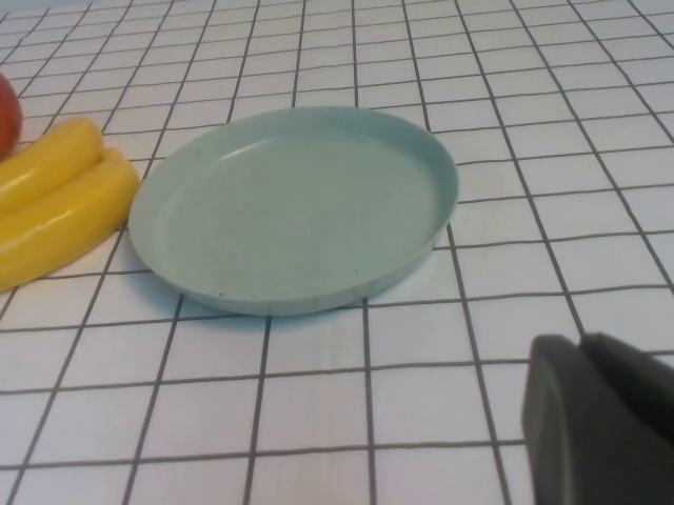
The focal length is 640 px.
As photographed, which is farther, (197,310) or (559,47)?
(559,47)

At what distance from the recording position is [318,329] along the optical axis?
312 millimetres

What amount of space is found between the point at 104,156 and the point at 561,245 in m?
0.286

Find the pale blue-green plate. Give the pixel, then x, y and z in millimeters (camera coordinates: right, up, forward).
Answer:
(295, 211), at (-24, 33, 384)

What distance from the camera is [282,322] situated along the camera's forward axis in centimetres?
31.9

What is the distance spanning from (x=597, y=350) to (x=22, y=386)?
0.281 m

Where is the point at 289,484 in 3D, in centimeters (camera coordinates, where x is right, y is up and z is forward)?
(-1.8, -8.6, 25.1)

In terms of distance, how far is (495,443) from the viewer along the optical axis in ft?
0.836

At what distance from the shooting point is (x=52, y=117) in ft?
1.745

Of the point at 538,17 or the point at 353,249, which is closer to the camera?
the point at 353,249

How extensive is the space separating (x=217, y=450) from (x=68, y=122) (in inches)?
9.93

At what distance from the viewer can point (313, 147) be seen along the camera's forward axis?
438 millimetres

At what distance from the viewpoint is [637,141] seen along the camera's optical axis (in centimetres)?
40.9

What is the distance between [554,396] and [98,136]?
0.378m

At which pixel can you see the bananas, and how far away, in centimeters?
(58,199), 36.8 centimeters

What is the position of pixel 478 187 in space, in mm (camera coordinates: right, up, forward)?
(88, 48, 390)

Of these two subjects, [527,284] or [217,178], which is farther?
[217,178]

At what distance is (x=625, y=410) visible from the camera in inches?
3.45

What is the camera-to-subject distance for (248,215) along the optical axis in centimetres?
38.6
